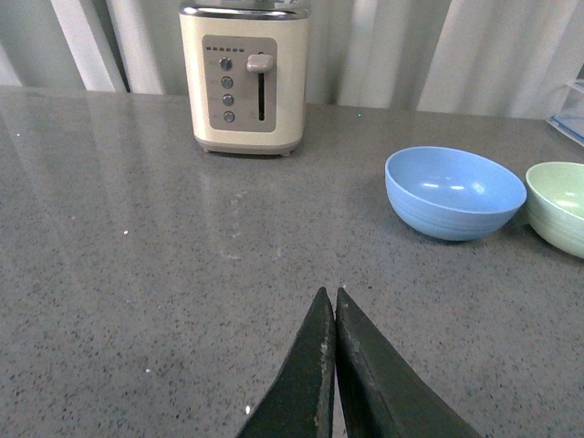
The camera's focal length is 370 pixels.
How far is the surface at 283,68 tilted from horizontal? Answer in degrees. Around 89 deg
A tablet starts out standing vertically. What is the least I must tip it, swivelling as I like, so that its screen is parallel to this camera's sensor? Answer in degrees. Around 34 deg
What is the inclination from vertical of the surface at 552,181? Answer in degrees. Around 32 deg
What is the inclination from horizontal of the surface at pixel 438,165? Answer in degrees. Around 66 deg
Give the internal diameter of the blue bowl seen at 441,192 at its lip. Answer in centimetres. Around 12.6 cm
